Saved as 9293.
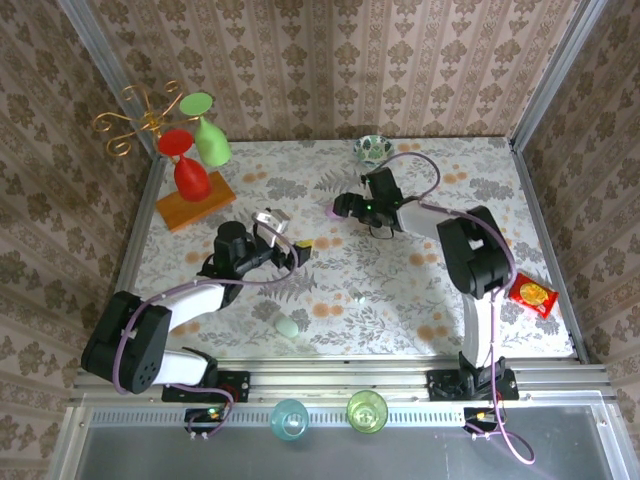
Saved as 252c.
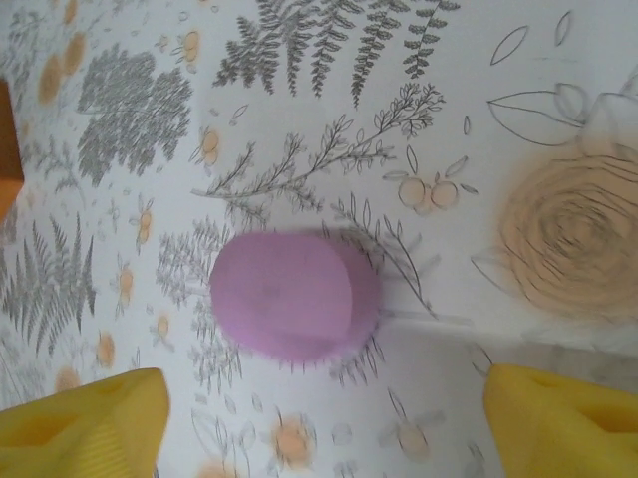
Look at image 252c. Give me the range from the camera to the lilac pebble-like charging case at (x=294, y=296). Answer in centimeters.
11.5 cm.
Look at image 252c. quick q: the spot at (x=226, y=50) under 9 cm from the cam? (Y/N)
N.
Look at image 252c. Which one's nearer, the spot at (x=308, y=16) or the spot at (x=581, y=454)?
The spot at (x=581, y=454).
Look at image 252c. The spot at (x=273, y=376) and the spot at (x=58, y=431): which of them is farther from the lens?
The spot at (x=273, y=376).
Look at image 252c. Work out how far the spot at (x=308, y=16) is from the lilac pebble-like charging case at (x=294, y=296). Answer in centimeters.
11.4 cm.
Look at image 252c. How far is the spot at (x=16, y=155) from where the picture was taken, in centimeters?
32.3 cm.
